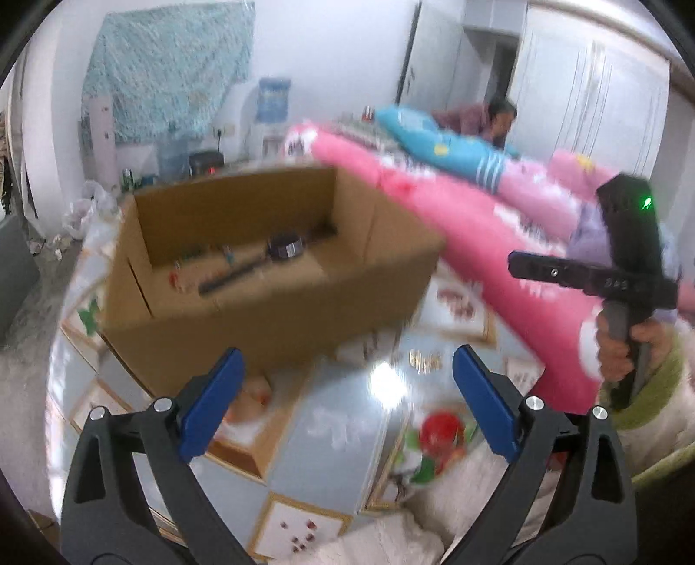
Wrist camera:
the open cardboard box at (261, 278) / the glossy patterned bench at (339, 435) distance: 20.4 cm
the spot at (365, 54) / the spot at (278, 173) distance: 231.8 cm
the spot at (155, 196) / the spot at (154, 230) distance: 4.6 cm
